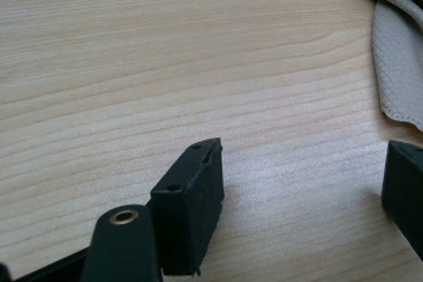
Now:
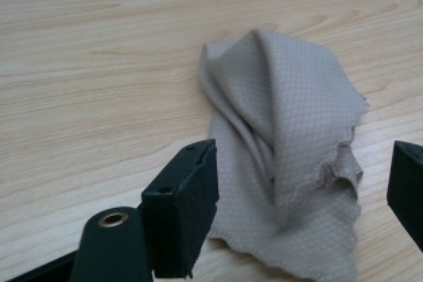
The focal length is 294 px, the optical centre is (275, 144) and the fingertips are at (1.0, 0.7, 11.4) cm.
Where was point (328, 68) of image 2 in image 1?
out of view
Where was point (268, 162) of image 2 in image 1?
out of view
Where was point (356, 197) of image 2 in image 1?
out of view
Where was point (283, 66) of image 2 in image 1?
out of view
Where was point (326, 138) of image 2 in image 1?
out of view
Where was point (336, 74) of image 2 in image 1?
out of view
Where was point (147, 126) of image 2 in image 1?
[302, 16]
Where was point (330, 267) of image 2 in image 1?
out of view
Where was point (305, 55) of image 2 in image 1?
out of view
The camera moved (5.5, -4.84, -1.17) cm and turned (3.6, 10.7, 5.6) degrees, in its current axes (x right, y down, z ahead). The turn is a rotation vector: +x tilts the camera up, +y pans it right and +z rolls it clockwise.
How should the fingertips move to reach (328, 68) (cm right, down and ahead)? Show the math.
Match in image 1: out of view, so can't triangulate
Depth: about 16.3 cm
Right of the camera = (x - centre x) * depth / focal length = (328 - 275) * 16.3 / 294 = 2.9 cm
Down from the camera = (y - centre y) * depth / focal length = (68 - 144) * 16.3 / 294 = -4.2 cm
From the fingertips = (right, down, depth) - fingertips = (2.9, -4.2, 16.3) - (1.0, 0.7, 11.4) = (1.9, -4.9, 4.9) cm
If I closed now, would that point be between the fingertips? no
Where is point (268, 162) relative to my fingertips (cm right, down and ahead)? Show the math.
Match in image 1: out of view, so can't triangulate
Depth: about 15.2 cm
Right of the camera = (x - centre x) * depth / focal length = (268 - 275) * 15.2 / 294 = -0.4 cm
Down from the camera = (y - centre y) * depth / focal length = (162 - 144) * 15.2 / 294 = 0.9 cm
From the fingertips = (right, down, depth) - fingertips = (-0.4, 0.9, 15.2) - (1.0, 0.7, 11.4) = (-1.4, 0.2, 3.8) cm
If I closed now, would that point be between the fingertips? no
